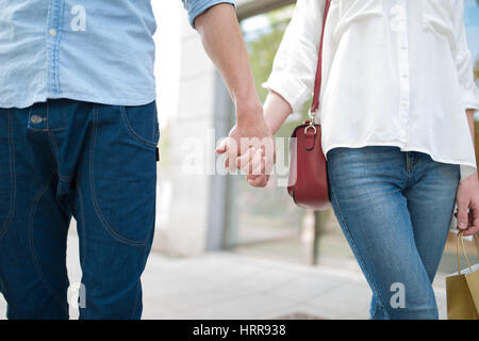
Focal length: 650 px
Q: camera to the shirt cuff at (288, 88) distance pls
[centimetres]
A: Roughly 174.9 centimetres from the viewpoint.
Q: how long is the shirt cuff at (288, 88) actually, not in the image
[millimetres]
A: It's about 120 millimetres long.
